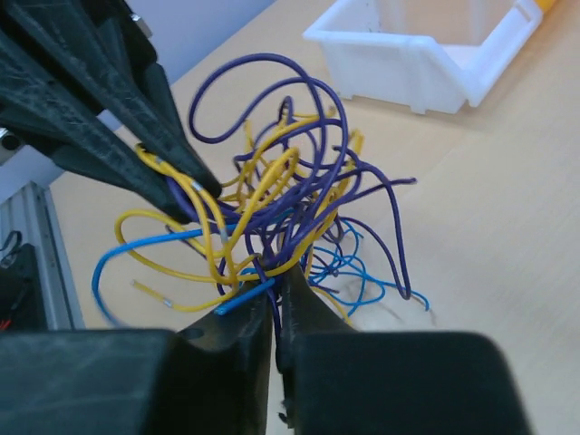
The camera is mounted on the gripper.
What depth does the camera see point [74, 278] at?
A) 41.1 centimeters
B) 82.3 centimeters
A
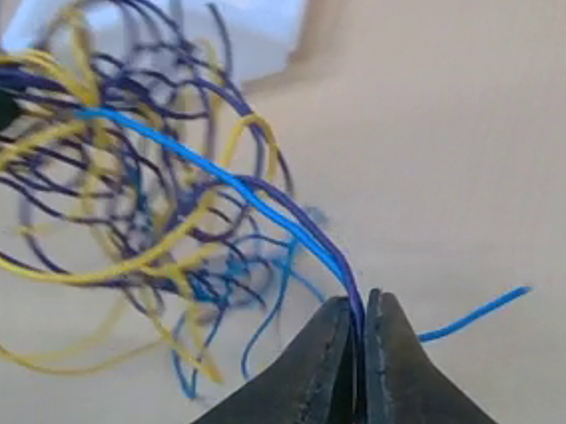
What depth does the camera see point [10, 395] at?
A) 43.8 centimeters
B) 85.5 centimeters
A
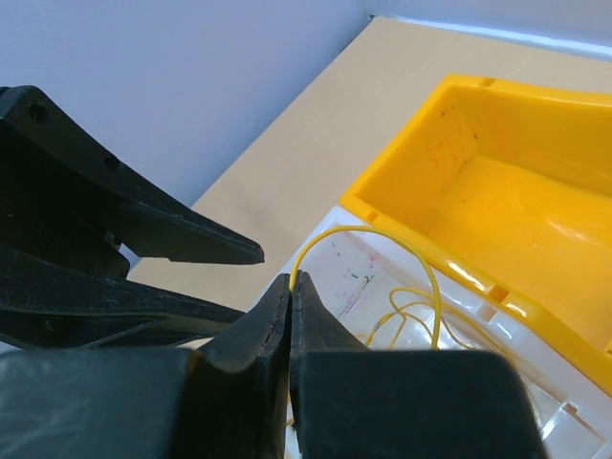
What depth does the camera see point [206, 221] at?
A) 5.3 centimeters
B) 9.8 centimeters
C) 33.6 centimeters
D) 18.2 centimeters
D
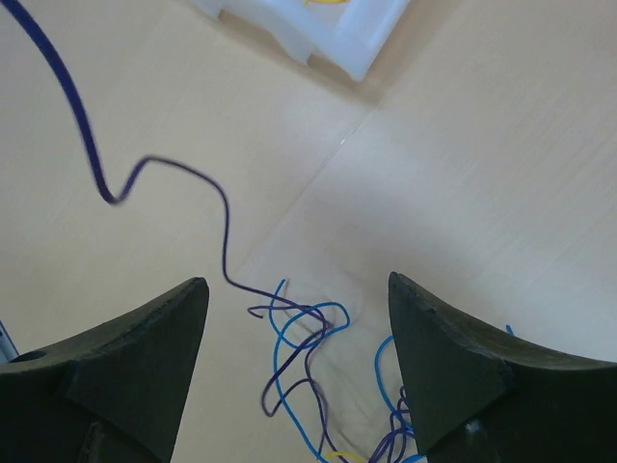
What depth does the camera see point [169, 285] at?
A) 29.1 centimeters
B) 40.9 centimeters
A
